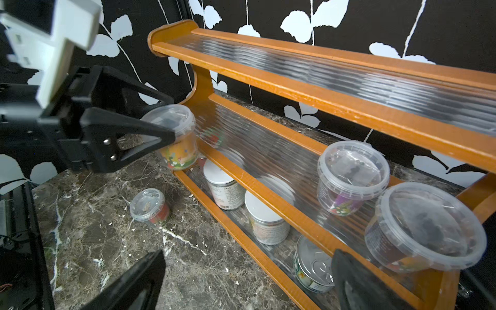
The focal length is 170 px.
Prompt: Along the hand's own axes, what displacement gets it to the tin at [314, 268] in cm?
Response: Right 9.9 cm, down 16.0 cm, forward 10.0 cm

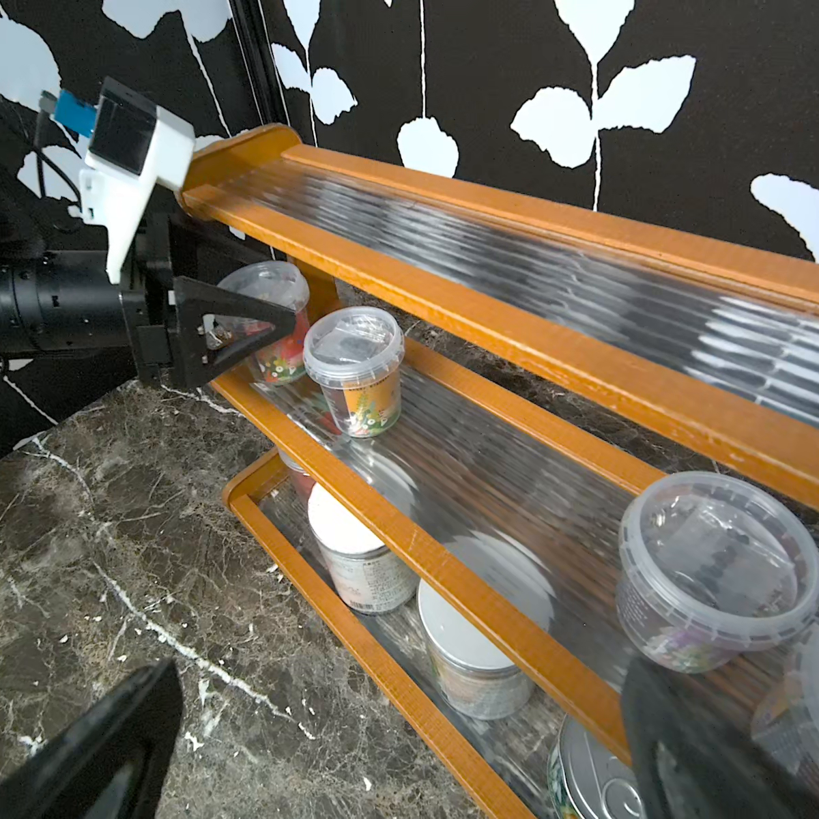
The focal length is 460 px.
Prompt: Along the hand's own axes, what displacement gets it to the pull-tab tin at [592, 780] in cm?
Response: Right 10.8 cm, down 19.1 cm, forward 8.2 cm

